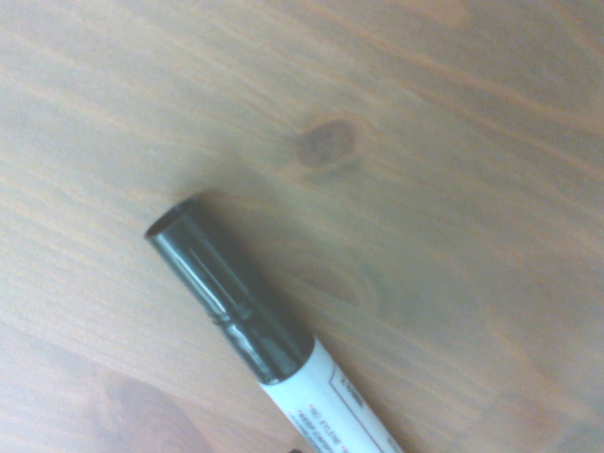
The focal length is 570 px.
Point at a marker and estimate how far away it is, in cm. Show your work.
Location: (293, 367)
Edges: (246, 361), (298, 321)
Size in pixels = sqrt((298 - 246)^2 + (361 - 321)^2) = 66 px
Physical size ≈ 1.3 cm
Distance = focal length * physical size / size in pixels = 570 * 1.3 / 66 = 11.2 cm
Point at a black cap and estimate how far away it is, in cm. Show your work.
Location: (200, 250)
Edges: (168, 211), (296, 370)
Size in pixels = sqrt((296 - 168)^2 + (370 - 211)^2) = 204 px
Physical size ≈ 4.1 cm
Distance = focal length * physical size / size in pixels = 570 * 4.1 / 204 = 11.5 cm
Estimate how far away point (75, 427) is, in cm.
14.4
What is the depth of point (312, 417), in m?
0.119
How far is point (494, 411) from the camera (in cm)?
13.7
